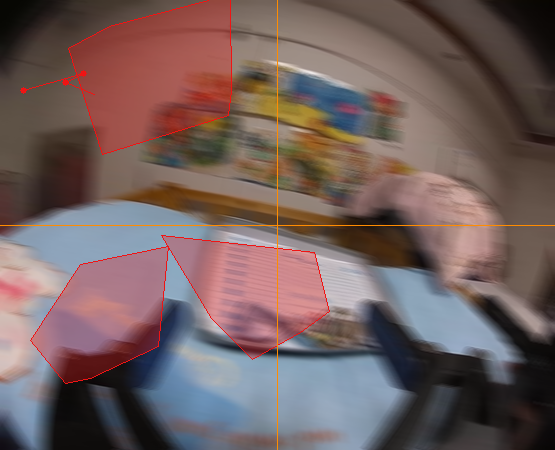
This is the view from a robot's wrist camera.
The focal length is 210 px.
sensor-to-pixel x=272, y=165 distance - 112.3cm.
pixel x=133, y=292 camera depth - 21.2cm.
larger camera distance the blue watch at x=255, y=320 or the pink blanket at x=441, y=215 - The pink blanket.
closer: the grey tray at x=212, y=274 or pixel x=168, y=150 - The grey tray at x=212, y=274.
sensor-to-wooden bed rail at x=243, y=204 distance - 113.7cm.
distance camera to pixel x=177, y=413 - 12.8cm.
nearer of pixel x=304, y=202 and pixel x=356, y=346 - Pixel x=356, y=346.
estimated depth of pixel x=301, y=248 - 46.3cm.
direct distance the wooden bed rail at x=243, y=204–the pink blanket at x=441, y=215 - 93.5cm.
